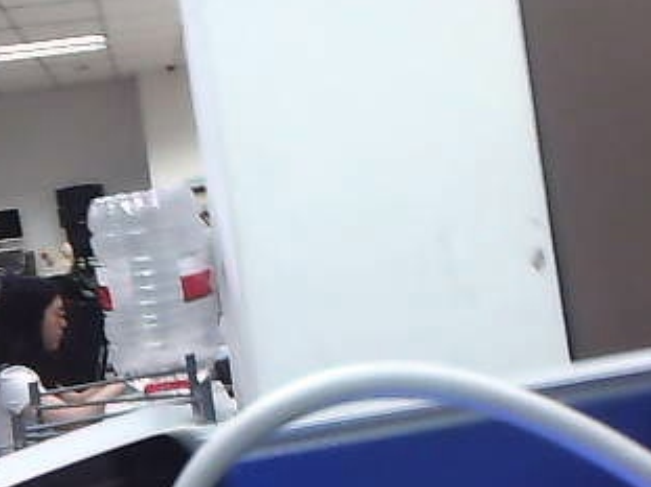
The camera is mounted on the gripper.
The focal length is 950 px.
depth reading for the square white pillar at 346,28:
1.80 meters
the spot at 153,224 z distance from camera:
1.92 meters
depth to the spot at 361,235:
1.78 meters
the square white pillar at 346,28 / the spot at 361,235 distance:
0.40 meters
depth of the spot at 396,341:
1.78 meters
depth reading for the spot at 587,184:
1.79 meters
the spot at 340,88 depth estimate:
1.80 meters
